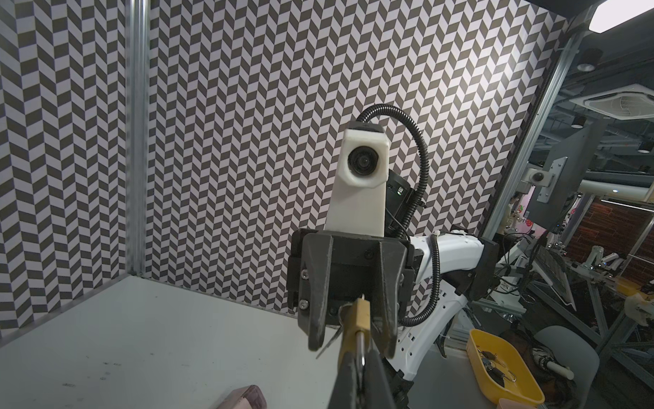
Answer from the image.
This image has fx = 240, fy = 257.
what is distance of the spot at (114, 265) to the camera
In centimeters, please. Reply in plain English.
Seen from the camera, the spot at (114, 265) lies at a depth of 74.5 cm.
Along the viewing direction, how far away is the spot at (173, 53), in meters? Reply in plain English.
The camera sees the spot at (173, 53) at a depth of 0.680 m.
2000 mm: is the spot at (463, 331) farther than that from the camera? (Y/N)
N
